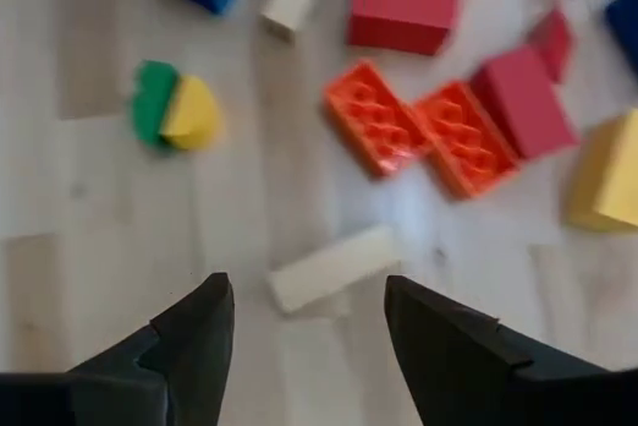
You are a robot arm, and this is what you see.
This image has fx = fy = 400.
how far left or right do the fingers have to go to be in line with the red brick @ column 521, row 85
Give it in centimetres.
Answer: 12 to the right
how far left or right do the fingers have to go to be in line with the tan wooden block @ column 334, row 269
Give it in centimetres.
Answer: 2 to the right
how far left or right do the fingers have to go to be in line with the yellow brick @ column 616, row 170
Give it in centimetres.
Answer: 17 to the right
How far is the red brick @ column 521, row 85 from where the picture was taken, in centimetres? Number only.
Answer: 22
How much further along its pointing direction must the tool tip go to reach the level of the tan wooden block @ column 334, row 269, in centimetres? Number only.
Answer: 11
